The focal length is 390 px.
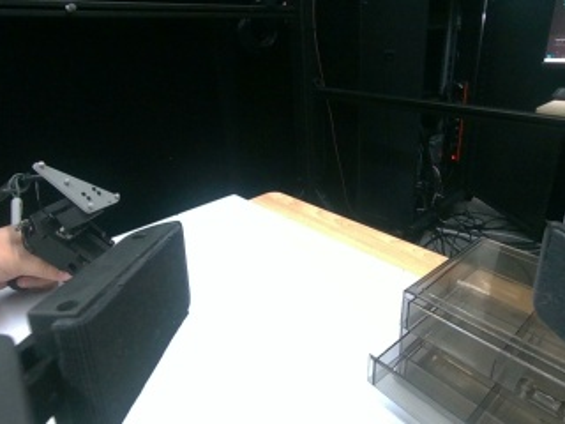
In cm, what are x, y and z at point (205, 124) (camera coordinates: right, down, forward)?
(-26.1, -30.2, 135.5)

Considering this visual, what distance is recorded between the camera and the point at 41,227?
1.450 ft

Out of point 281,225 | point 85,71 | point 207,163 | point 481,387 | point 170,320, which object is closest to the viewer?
point 170,320

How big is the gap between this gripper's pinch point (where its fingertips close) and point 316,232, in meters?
0.49

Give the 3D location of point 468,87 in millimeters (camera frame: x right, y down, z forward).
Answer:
(954, -638, 1880)

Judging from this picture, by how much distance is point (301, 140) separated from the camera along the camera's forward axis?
5.142 feet

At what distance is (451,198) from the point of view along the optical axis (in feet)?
6.65

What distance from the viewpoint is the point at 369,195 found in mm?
1796

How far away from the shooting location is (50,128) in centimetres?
104.5

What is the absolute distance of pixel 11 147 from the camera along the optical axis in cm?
100.2

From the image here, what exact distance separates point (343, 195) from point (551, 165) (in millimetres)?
891

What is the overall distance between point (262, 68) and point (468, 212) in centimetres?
146.5

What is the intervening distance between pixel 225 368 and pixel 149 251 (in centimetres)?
33.0

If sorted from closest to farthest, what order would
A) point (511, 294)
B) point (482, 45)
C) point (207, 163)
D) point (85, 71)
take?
point (511, 294)
point (85, 71)
point (207, 163)
point (482, 45)

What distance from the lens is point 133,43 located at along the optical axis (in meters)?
1.12

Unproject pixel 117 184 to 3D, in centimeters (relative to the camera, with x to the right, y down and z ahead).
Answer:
(-49.4, -8.3, 120.6)

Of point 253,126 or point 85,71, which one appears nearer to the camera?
point 85,71

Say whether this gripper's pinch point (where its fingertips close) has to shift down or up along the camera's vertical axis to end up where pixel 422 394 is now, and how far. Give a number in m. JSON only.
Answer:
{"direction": "down", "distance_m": 0.123}

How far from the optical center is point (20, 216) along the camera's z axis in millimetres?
448

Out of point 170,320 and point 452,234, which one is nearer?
point 170,320

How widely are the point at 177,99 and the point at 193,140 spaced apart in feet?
0.47

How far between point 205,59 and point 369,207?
0.98 meters

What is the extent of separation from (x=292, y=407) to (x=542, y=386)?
0.19 meters

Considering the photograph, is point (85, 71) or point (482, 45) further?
point (482, 45)

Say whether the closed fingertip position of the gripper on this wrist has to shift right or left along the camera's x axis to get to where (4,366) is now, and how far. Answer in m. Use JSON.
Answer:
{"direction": "left", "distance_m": 0.054}

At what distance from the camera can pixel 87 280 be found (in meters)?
0.07

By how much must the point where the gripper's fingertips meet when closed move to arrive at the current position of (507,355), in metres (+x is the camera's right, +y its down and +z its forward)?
(0.131, 0.090, 0.131)
